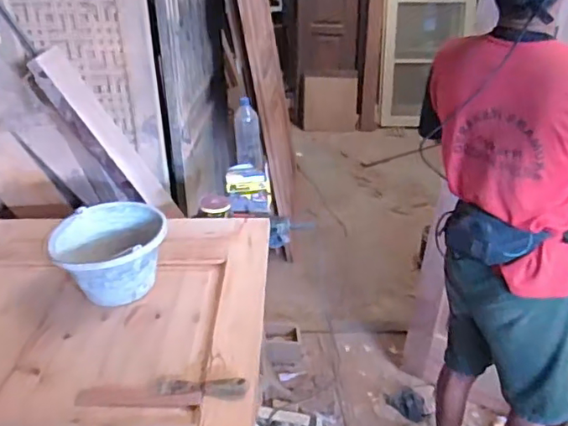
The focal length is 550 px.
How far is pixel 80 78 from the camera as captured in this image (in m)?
1.900

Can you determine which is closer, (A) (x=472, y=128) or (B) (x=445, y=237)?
(A) (x=472, y=128)

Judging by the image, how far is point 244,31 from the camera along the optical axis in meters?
2.537

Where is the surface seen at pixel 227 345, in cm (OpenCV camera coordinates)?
(-11.7, 27.8, 115.1)

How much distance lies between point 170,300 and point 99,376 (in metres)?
0.263

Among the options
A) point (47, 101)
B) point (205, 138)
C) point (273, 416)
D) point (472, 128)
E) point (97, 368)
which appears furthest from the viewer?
point (205, 138)

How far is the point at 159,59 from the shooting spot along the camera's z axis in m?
2.040

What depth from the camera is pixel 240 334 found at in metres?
1.181

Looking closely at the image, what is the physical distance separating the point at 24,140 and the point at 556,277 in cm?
165.9

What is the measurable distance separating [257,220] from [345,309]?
1.170 metres

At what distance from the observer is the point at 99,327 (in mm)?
1249

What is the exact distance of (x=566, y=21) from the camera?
1.640 m

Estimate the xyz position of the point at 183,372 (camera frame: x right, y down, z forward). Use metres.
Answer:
(-0.199, 0.315, 1.089)

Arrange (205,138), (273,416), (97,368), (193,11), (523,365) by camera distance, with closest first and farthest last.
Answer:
(97,368) < (523,365) < (273,416) < (193,11) < (205,138)

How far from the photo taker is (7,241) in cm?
155.5

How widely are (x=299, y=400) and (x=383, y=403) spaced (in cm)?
32.6

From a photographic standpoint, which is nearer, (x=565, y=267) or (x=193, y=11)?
(x=565, y=267)

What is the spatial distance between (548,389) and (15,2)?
198.7 centimetres

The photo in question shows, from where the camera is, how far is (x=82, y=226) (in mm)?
1319

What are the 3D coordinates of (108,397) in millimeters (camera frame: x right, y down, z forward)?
(-334, 351, 1052)

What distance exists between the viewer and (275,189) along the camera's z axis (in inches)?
114.42

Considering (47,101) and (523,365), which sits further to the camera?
(47,101)

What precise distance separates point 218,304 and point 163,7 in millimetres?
1211
